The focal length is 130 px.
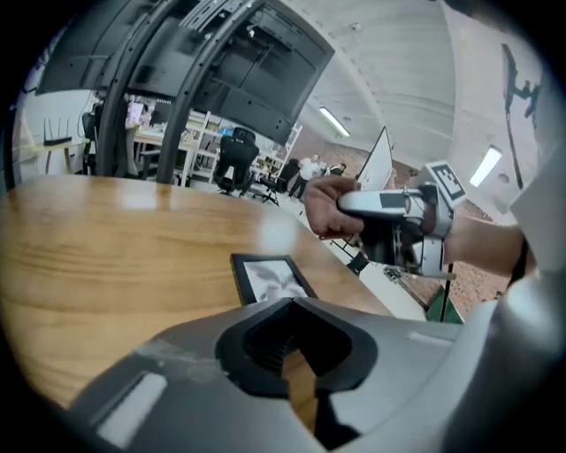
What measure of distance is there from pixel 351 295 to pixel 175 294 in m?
0.304

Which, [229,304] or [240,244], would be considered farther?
[240,244]

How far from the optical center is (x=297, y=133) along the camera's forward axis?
2.752 meters

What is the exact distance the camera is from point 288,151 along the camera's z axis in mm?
2980

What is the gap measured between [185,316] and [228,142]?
6.208 feet

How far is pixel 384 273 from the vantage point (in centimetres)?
237.9

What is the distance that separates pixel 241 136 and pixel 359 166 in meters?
2.975

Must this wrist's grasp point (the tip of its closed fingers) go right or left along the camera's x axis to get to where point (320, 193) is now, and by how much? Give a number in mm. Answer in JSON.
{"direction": "right", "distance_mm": 35}

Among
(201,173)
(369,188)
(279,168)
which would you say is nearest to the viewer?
(369,188)

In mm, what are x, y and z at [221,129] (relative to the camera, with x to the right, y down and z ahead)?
(-1292, -2028, 2213)

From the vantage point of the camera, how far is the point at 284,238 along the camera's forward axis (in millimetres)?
342

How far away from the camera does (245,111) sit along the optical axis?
38.6 cm

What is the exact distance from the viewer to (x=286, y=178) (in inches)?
105.59

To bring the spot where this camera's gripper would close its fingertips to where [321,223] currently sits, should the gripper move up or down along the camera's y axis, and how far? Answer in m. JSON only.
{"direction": "up", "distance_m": 0.059}

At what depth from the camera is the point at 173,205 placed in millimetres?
247

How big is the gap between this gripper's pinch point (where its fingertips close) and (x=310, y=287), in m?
0.114

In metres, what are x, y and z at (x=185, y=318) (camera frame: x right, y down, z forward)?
(-0.103, 0.093, 0.104)

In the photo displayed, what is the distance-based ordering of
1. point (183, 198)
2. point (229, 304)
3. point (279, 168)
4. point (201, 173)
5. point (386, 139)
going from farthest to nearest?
point (279, 168)
point (201, 173)
point (386, 139)
point (183, 198)
point (229, 304)

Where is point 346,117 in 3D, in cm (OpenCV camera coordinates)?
(128.7, -234.5, 217.8)

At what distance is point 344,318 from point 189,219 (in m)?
0.291

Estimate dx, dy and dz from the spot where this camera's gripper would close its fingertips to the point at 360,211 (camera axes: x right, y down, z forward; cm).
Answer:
(7.9, -7.3, 3.1)

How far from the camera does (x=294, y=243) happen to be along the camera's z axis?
1.121ft

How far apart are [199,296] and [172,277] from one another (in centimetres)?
4.3

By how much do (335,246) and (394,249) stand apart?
249.9cm

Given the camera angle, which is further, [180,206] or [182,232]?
[180,206]

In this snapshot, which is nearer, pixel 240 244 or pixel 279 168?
pixel 240 244

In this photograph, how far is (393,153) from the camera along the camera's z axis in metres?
2.403
